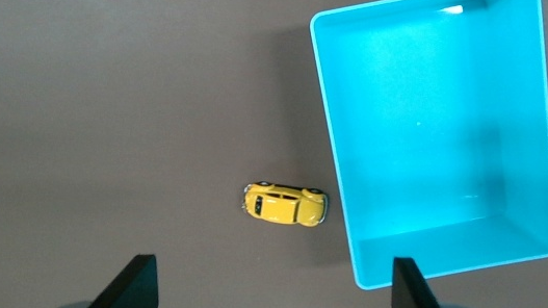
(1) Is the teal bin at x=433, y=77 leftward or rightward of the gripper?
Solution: right
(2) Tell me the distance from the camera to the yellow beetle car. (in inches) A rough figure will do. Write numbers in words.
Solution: twenty inches
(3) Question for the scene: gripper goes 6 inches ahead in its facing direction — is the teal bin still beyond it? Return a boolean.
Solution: true
